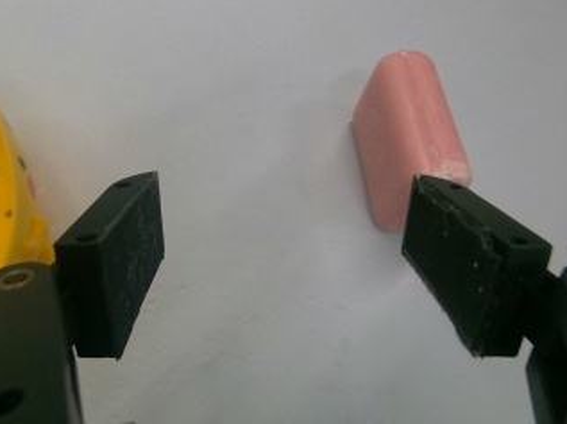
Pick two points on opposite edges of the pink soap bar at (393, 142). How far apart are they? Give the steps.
True size ~ 5.1 cm
Endpoints: (360, 154), (453, 121)
Apparent size = sqrt((453 - 360)**2 + (154 - 121)**2) = 99 px
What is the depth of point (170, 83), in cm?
23.8
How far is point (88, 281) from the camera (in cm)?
7.4
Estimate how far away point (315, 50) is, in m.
0.258
